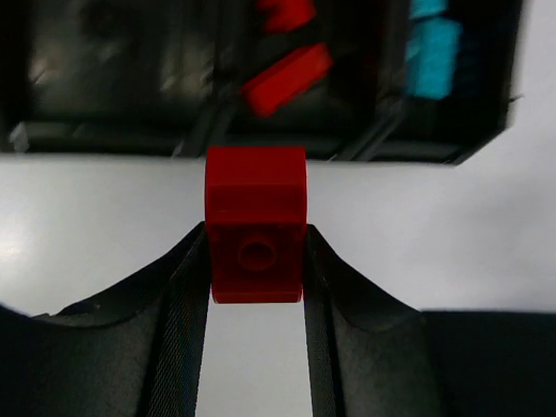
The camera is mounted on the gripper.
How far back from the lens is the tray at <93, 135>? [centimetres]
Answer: 24.6 cm
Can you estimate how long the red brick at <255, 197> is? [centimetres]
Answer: 5.4 cm
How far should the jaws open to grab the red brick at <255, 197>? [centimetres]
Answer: 3.1 cm
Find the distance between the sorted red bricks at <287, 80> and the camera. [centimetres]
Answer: 29.4 cm
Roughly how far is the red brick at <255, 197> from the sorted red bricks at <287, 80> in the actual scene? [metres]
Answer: 0.183 m
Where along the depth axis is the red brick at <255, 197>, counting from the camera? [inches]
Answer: 5.0 in
